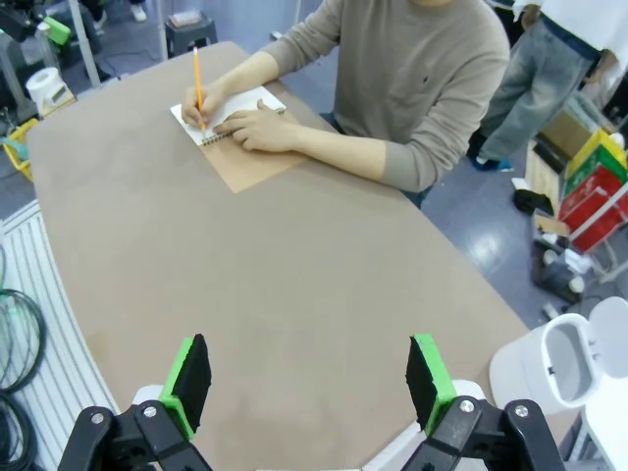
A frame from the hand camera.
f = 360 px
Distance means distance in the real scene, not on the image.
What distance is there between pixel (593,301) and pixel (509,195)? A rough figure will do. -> 86 centimetres
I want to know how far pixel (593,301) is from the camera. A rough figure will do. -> 168 centimetres
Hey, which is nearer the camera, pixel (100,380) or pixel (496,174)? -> pixel (100,380)
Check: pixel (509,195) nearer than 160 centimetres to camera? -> no
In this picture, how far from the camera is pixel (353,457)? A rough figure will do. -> 42 centimetres
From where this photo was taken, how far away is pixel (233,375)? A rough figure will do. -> 46 centimetres
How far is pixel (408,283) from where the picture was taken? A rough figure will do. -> 56 centimetres
